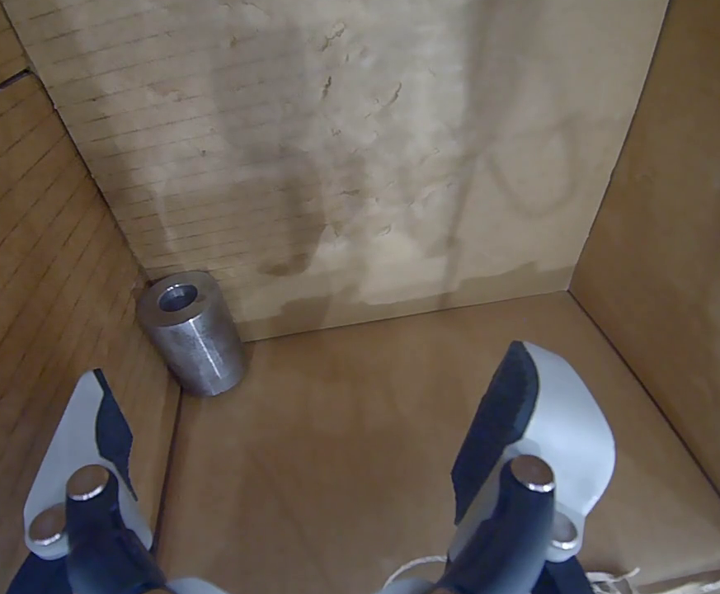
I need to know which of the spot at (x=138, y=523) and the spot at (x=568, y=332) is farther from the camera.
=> The spot at (x=568, y=332)
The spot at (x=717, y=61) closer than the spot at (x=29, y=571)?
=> No
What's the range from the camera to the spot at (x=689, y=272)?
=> Roughly 0.185 metres
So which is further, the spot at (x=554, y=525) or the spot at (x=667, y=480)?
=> The spot at (x=667, y=480)
